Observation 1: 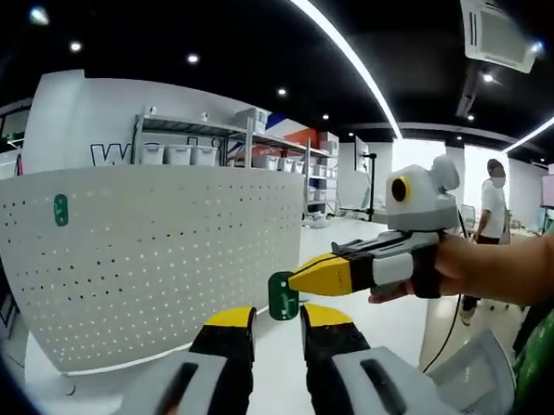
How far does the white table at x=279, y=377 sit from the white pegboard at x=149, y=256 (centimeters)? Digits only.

31.8

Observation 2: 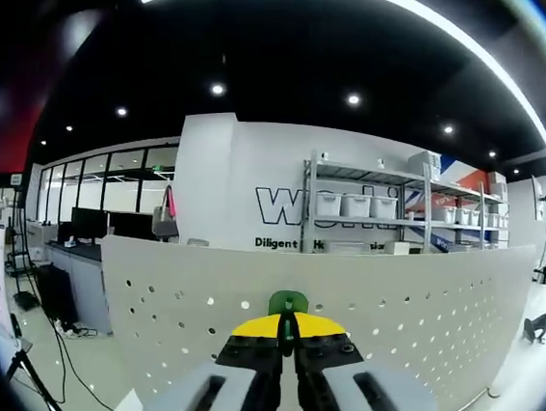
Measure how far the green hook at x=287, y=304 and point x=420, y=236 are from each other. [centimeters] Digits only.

326.0

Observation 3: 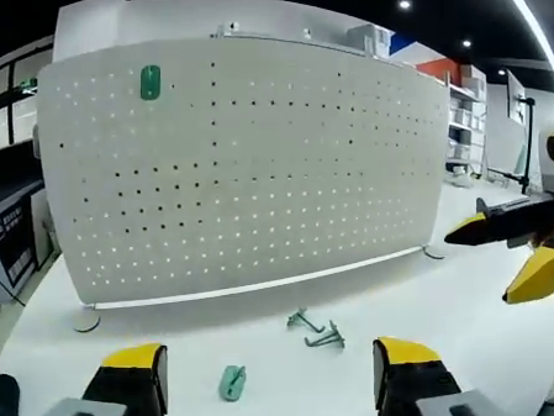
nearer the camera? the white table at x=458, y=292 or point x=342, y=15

white table at x=458, y=292

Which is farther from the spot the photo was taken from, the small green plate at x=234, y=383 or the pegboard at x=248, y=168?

pegboard

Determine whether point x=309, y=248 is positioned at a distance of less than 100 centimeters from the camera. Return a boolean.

True

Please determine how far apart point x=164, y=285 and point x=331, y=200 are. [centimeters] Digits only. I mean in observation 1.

492.2

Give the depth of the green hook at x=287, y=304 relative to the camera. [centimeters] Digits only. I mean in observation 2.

11.6

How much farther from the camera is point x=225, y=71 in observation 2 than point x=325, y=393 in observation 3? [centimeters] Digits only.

202.7

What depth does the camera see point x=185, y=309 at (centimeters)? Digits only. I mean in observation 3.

35.1

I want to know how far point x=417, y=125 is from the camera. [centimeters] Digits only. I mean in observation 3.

42.5

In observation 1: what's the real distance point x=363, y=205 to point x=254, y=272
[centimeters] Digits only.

186.7

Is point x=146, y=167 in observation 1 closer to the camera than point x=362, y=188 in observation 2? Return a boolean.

True

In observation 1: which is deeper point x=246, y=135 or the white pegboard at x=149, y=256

point x=246, y=135

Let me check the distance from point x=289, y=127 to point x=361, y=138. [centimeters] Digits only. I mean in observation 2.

108.3

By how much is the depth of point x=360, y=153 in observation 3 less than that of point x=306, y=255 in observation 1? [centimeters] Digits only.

53.6

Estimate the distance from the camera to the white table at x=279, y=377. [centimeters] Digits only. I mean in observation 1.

26.4

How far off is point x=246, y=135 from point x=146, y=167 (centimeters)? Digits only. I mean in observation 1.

251.5

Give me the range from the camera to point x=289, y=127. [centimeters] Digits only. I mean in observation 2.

272.3

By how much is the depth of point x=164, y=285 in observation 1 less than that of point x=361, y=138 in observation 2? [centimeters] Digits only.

243.7

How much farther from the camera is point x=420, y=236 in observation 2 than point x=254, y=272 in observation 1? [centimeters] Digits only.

203.1

